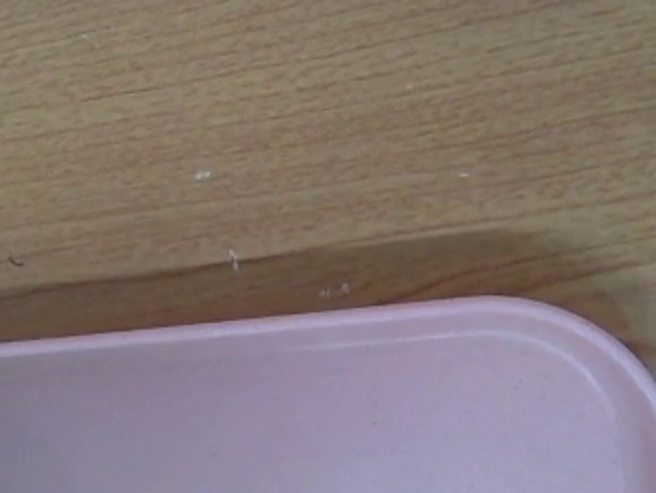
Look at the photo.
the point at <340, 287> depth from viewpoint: 18.1 centimeters
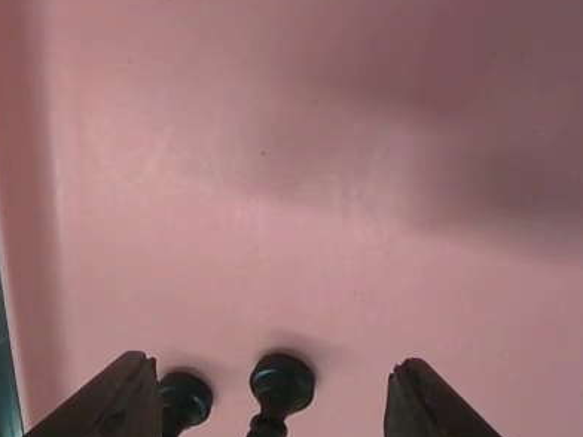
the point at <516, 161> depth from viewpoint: 10.5 centimeters
